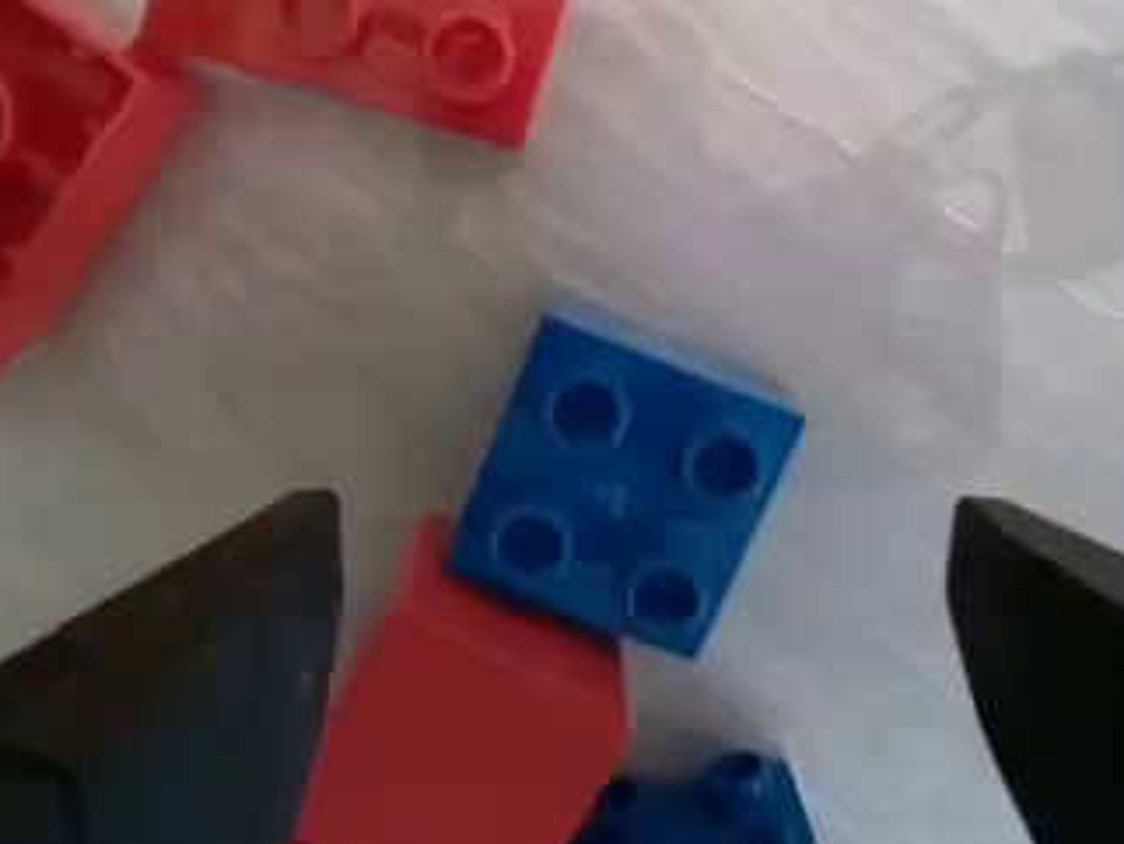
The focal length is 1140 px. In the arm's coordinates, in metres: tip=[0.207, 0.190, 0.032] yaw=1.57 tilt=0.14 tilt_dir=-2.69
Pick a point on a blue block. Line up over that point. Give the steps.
Blue block: at (642, 443)
Spot straight below the gripper: (649, 476)
Offset right in the picture ≈ -0.001 m
Offset up in the picture ≈ 0.004 m
Picture right, in the arm's axes = (cos(yaw), sin(yaw)) = (cos(1.57), sin(1.57)) = (0.001, 1.000)
Picture up, in the arm's axes = (-sin(yaw), cos(yaw)) = (-1.000, 0.001)
Move = offset right * picture right + offset up * picture up = -0.001 * (0.001, 1.000) + 0.004 * (-1.000, 0.001) = (-0.004, -0.001) m
Target = tip + move = (0.207, 0.190) + (-0.004, -0.001) = (0.203, 0.189) m
Length of the move = sqrt((-0.004)^2 + (-0.001)^2) = 0.004 m
Already lined up (within 0.02 m)? 0.004 < 0.02, so yes
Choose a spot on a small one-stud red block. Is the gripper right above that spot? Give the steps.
Small one-stud red block: at (477, 719)
Spot straight below the gripper: (649, 476)
Offset right in the picture ≈ -0.018 m
Offset up in the picture ≈ -0.026 m
Picture right, in the arm's axes = (cos(yaw), sin(yaw)) = (cos(1.57), sin(1.57)) = (0.001, 1.000)
Picture up, in the arm's axes = (-sin(yaw), cos(yaw)) = (-1.000, 0.001)
Move = offset right * picture right + offset up * picture up = -0.018 * (0.001, 1.000) + (-0.026) * (-1.000, 0.001) = (0.026, -0.018) m
Target = tip + move = (0.207, 0.190) + (0.026, -0.018) = (0.233, 0.172) m
Length of the move = sqrt(0.026^2 + (-0.018)^2) = 0.032 m
Lined up (within 0.02 m)? 0.032 >= 0.02, so no
